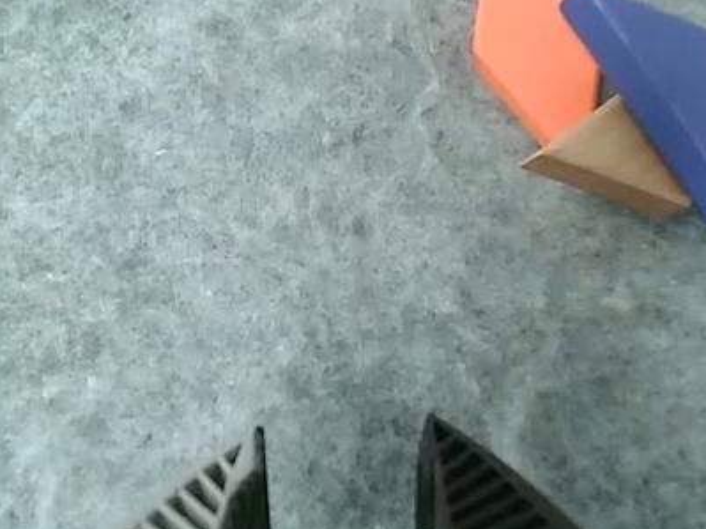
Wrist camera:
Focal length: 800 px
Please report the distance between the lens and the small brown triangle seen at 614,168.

0.146 metres

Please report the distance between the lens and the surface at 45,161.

0.163 metres

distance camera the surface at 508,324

0.152 metres

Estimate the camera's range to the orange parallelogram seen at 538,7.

0.160 metres

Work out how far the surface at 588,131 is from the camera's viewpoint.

0.147 metres

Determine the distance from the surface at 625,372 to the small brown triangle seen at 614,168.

0.037 metres

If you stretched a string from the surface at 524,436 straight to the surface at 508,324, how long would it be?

0.021 metres

